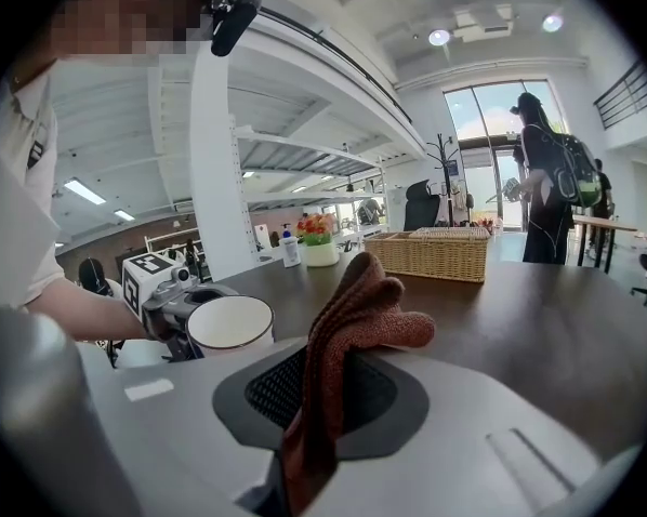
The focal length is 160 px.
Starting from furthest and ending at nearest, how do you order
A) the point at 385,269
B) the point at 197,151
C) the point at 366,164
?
the point at 366,164
the point at 197,151
the point at 385,269

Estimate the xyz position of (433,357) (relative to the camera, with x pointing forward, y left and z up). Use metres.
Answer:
(0.155, -0.130, -0.119)

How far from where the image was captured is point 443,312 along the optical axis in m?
0.227

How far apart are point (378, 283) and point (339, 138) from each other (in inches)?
163.04

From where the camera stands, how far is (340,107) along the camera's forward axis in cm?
173.2

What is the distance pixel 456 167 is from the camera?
145.33 inches

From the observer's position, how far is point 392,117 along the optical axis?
2.362 m

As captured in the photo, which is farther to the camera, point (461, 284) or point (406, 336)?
point (461, 284)

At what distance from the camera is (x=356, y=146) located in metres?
3.641

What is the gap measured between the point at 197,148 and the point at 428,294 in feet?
3.617

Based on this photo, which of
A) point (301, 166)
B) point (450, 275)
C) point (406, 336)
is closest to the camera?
point (406, 336)

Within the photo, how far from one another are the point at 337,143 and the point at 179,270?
4225 mm

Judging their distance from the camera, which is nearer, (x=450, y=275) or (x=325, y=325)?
(x=325, y=325)

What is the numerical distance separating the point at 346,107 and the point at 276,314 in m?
2.631

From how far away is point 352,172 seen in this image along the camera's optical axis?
238.1 cm

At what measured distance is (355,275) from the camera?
94 mm

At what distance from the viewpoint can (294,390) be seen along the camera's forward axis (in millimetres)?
84

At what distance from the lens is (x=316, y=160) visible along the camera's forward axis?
1648mm

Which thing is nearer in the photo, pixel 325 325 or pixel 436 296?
pixel 325 325

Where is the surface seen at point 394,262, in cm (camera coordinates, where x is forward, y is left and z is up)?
(41.2, -18.8, -1.0)

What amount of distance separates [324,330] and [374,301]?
3.3cm

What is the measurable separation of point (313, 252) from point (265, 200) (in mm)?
657

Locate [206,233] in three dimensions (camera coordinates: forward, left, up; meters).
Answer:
(0.711, 0.584, 0.125)
